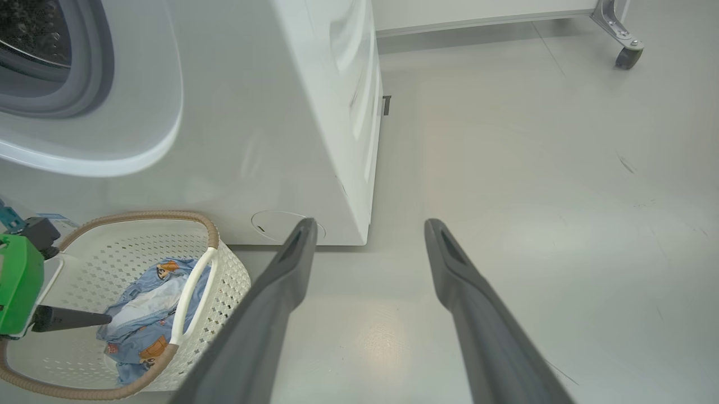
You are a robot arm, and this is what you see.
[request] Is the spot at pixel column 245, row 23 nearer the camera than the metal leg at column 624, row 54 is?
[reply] yes
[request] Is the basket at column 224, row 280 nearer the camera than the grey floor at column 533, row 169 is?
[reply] yes
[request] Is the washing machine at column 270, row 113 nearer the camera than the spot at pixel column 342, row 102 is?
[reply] yes
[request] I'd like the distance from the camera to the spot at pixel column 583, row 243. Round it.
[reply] 41 centimeters
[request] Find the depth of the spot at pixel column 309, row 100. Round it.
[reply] 22 centimeters
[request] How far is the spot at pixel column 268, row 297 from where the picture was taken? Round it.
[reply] 7 centimeters
